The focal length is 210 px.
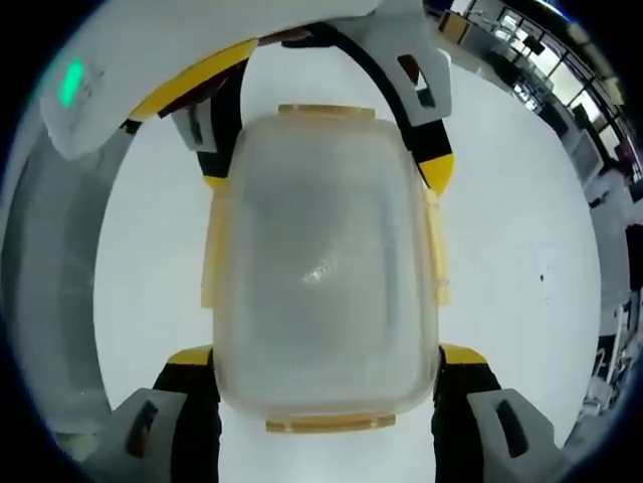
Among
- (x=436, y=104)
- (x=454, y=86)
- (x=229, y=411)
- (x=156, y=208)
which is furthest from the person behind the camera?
(x=454, y=86)

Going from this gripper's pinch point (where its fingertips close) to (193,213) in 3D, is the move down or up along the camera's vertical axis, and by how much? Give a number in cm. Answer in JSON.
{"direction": "up", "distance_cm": 8.6}

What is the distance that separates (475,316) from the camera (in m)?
0.162

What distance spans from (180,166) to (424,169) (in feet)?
0.750

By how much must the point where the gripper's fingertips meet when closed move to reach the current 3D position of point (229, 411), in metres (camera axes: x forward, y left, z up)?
(0.002, 0.093, -0.086)

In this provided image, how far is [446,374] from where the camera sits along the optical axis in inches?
2.57

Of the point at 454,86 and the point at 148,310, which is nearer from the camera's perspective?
the point at 148,310

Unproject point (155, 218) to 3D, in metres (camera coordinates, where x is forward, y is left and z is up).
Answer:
(0.165, 0.172, 0.029)

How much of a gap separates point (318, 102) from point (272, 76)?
95 millimetres

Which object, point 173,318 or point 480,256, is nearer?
point 173,318

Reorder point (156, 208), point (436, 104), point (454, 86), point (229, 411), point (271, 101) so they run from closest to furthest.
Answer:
point (436, 104)
point (229, 411)
point (156, 208)
point (271, 101)
point (454, 86)

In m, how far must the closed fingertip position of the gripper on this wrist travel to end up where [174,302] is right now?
0.145

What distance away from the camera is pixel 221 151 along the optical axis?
0.319 feet

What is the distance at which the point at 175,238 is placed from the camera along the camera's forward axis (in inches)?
6.39

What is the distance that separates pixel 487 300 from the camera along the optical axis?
16.6 centimetres

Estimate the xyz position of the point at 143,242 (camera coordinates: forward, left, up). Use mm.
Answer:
(159, 184, 5)

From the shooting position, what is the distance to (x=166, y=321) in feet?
0.473

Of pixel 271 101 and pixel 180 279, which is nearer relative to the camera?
pixel 180 279

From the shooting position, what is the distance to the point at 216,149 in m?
0.094

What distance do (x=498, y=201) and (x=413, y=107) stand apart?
22.6 centimetres

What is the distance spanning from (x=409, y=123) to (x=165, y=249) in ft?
0.690

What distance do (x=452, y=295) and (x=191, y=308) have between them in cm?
22.9

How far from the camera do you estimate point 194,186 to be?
175 millimetres

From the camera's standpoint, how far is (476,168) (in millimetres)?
205

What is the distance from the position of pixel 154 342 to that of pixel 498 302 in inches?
13.77

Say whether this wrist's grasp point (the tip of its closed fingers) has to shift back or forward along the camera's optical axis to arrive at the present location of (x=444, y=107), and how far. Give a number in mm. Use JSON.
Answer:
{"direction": "back", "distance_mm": 66}

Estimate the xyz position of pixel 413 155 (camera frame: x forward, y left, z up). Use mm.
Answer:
(88, -42, 43)
